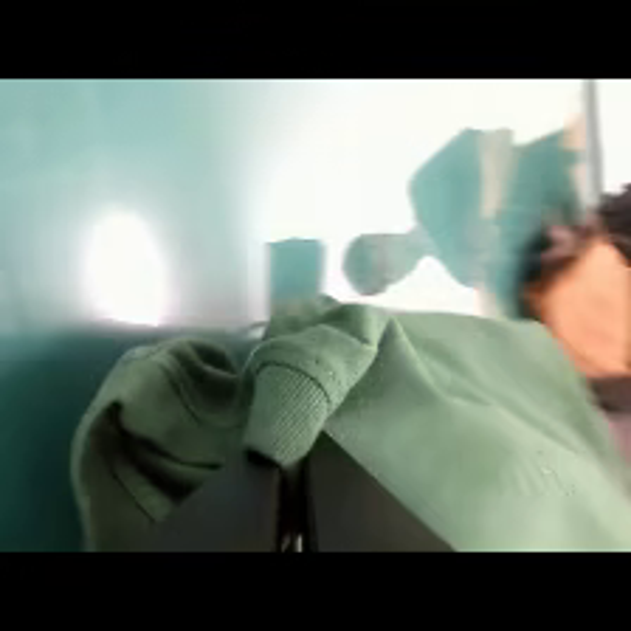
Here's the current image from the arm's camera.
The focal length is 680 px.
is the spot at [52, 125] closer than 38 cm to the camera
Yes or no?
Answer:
Yes
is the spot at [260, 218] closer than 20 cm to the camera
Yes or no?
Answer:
No
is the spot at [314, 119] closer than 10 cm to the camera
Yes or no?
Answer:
No
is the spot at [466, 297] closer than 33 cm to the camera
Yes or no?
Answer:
No
